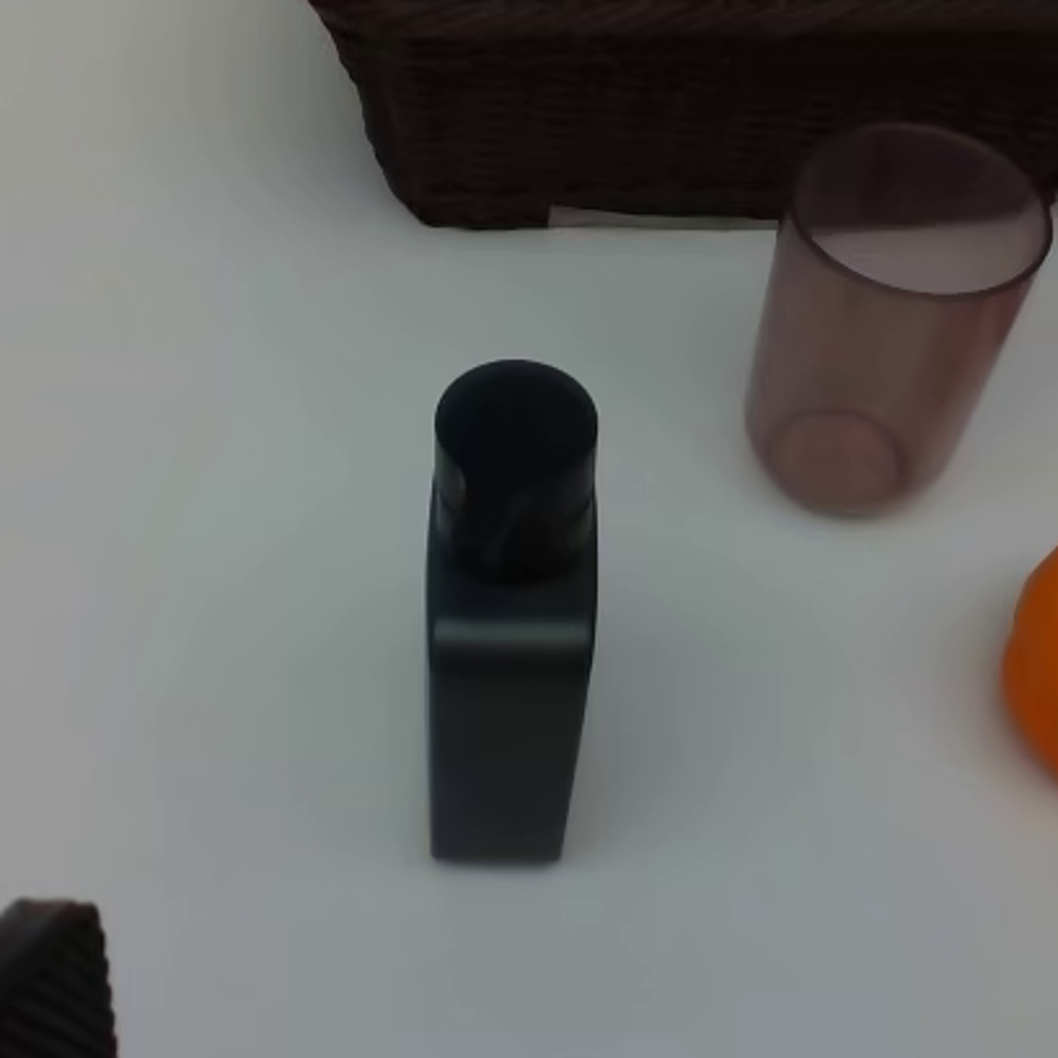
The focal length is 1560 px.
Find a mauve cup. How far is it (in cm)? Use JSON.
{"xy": [888, 319], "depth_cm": 38.8}
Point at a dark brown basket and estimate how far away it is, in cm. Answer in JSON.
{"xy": [748, 60], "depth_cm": 46.8}
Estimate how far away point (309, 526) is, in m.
0.456
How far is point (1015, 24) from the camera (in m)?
0.455
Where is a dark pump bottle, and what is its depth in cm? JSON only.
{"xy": [513, 629], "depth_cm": 29.6}
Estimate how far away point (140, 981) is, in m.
0.372
